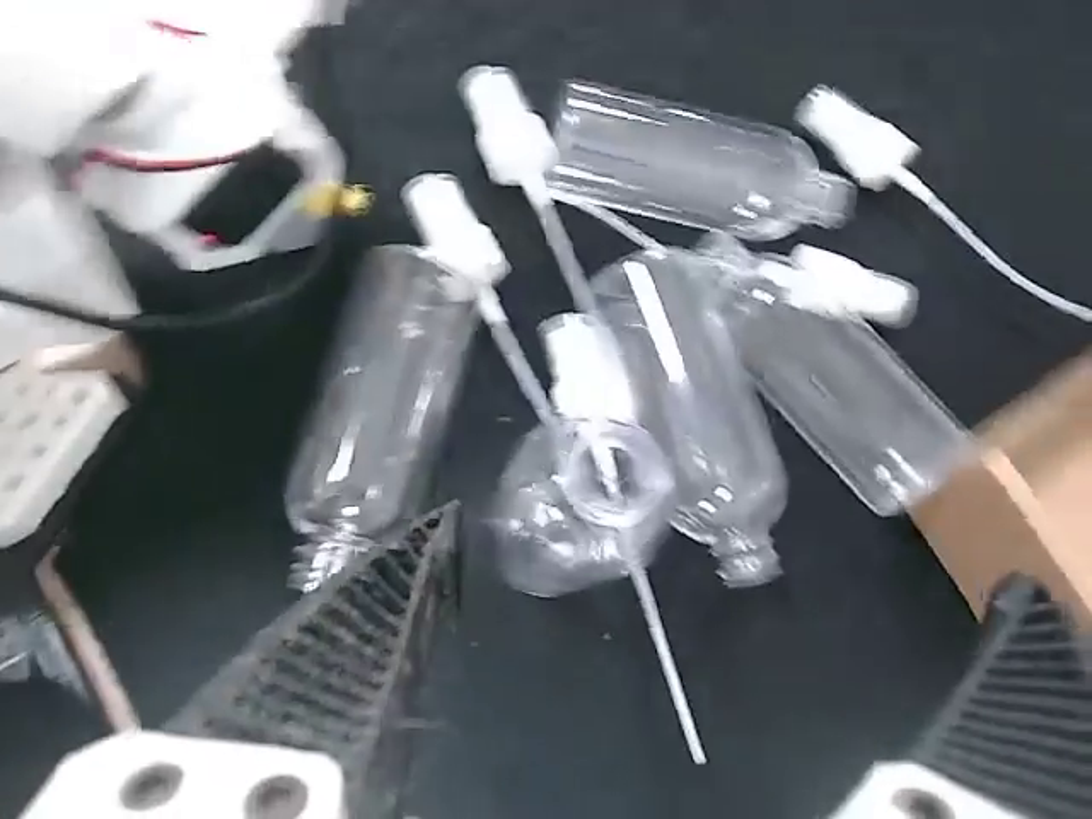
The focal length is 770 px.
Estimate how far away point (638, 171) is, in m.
0.30
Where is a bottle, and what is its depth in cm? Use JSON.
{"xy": [638, 154], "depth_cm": 29.7}
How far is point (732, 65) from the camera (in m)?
0.32
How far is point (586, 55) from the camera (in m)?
0.31
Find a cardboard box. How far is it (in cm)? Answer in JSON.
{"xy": [1010, 512], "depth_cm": 23.8}
